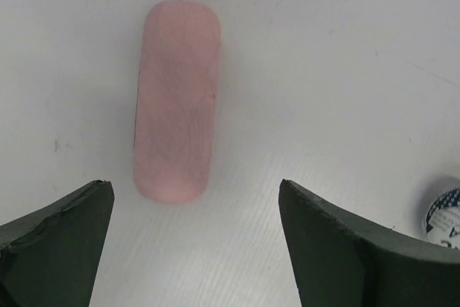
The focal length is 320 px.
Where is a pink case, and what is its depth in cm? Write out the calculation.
Pixel: (177, 100)
Endpoints: (167, 203), (185, 0)
Size in the image = sqrt((185 - 167)**2 + (203 - 0)**2) = 204 px
Actual size ~ 16.0 cm
Depth = focal length * actual size / size in the image = 320 * 16.0 / 204 = 25.1 cm
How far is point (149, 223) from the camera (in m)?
0.285
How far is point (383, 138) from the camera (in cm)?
27.0
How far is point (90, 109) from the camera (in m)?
0.285
